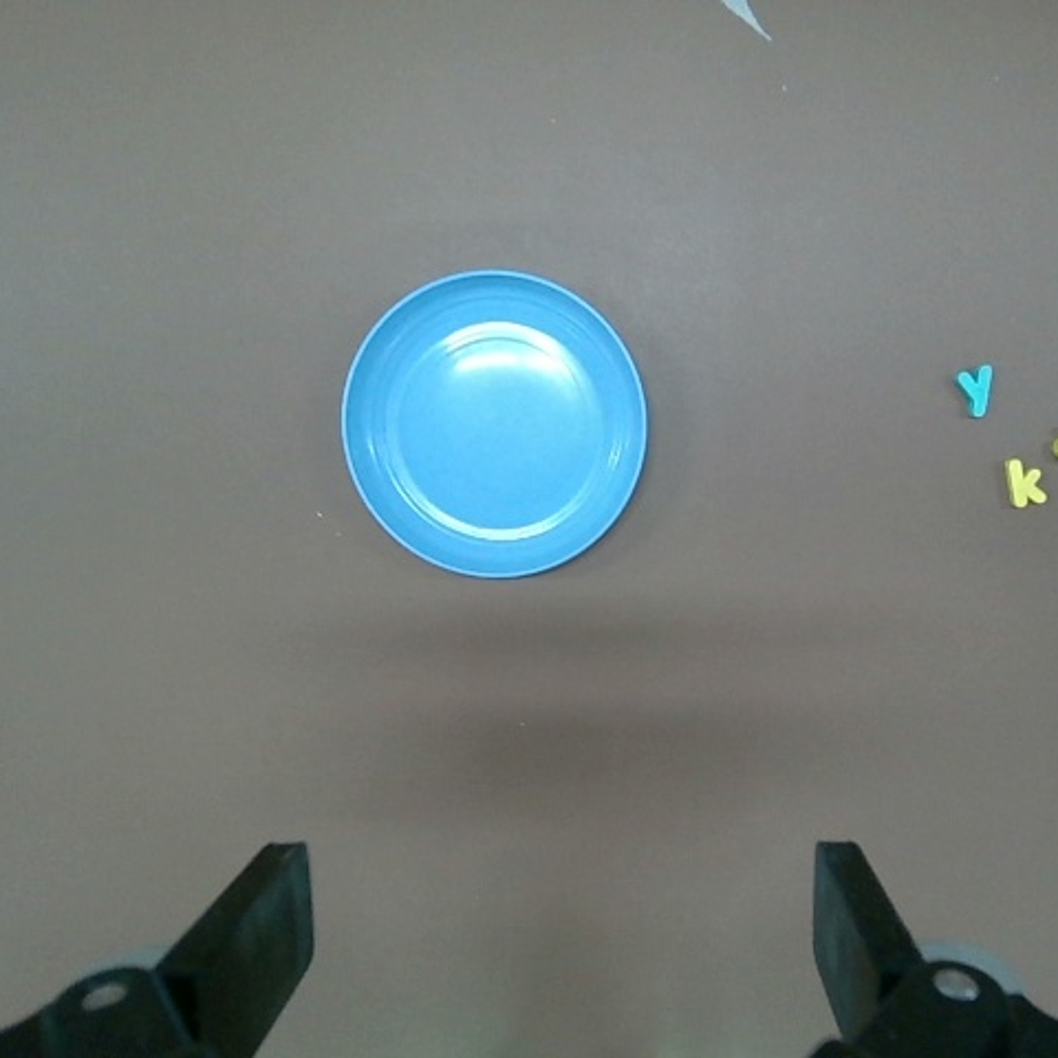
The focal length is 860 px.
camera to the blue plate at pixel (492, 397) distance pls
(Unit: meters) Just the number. 0.567
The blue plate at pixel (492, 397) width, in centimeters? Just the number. 19.7
